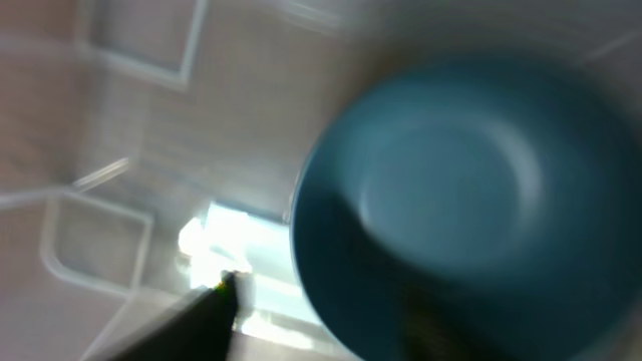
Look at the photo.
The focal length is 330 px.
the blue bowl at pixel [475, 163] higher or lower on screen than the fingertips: higher
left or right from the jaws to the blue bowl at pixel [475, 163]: right
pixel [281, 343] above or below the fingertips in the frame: below
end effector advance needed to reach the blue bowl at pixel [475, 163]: 12.0 centimeters
